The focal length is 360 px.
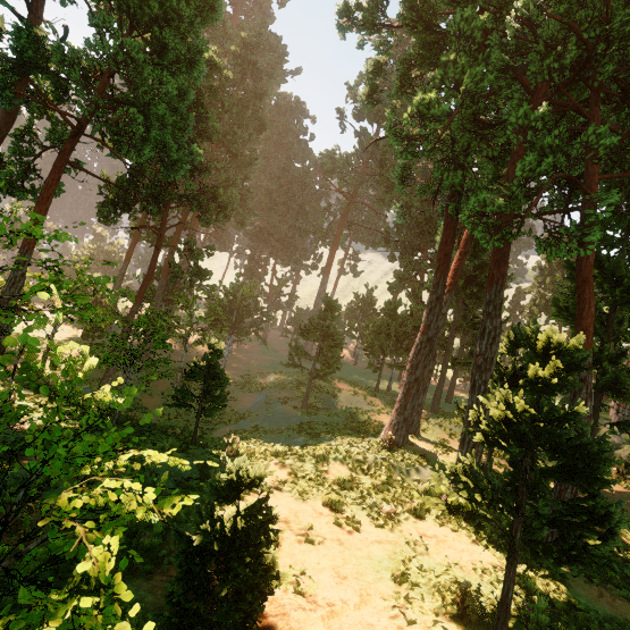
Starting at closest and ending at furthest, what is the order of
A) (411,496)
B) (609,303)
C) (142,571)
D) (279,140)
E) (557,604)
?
(142,571) → (557,604) → (411,496) → (609,303) → (279,140)

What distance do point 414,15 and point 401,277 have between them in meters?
26.9

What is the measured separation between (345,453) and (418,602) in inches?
252

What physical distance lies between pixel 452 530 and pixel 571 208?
10429mm

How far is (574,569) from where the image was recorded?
390 inches

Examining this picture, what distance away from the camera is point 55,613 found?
9.22 ft

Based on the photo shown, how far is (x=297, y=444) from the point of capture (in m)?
18.8

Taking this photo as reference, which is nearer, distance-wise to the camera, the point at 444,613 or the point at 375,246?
the point at 444,613

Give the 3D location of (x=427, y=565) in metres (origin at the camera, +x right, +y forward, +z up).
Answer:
(2.79, 9.05, -6.22)

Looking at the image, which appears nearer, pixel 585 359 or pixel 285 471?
pixel 585 359

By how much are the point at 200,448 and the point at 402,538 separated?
22.0 feet

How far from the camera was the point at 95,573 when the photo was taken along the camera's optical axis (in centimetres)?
249

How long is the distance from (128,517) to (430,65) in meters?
20.3

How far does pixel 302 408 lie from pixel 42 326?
2513 centimetres

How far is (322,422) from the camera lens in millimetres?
21942

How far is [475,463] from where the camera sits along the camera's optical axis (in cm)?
661

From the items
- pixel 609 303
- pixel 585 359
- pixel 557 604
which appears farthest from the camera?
pixel 609 303

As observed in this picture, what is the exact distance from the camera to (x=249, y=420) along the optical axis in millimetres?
24032

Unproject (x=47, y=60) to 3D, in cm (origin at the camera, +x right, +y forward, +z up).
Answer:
(-1147, 1553, 1090)

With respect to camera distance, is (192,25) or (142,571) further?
(192,25)

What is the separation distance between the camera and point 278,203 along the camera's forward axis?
48188 millimetres

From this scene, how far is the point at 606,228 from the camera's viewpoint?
54.5 feet

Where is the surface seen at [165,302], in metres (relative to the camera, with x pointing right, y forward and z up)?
(-15.75, 38.29, 1.32)
